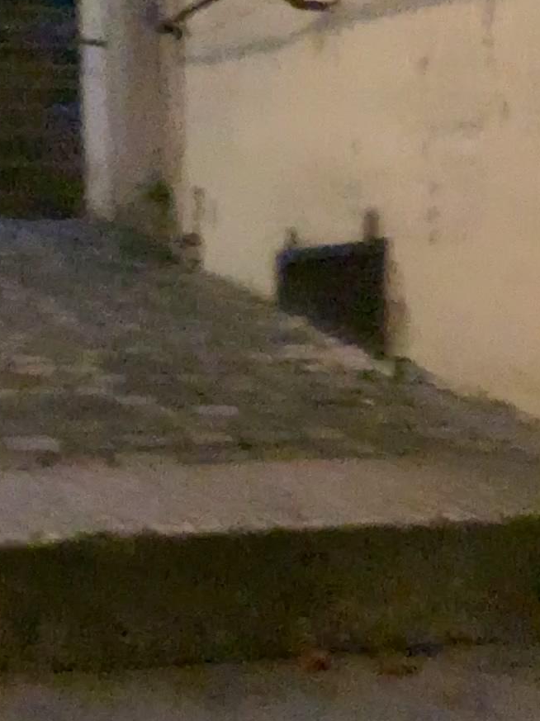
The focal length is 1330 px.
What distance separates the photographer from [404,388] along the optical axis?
2.46 metres

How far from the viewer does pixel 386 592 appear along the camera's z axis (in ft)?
5.24

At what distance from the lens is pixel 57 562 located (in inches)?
59.4

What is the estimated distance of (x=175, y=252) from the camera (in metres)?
4.40

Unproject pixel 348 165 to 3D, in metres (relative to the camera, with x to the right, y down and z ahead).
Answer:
(0.17, -0.42, 2.96)

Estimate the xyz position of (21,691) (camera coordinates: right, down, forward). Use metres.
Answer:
(-0.27, 0.36, 1.39)

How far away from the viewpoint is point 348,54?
2.96 meters

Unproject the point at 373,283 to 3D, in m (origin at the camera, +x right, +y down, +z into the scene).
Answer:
(0.22, -0.16, 2.84)

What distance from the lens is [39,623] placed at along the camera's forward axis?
1.48 meters

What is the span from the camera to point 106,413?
7.01 ft

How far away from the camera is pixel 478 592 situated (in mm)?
1620

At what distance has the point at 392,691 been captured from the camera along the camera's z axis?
1417 millimetres
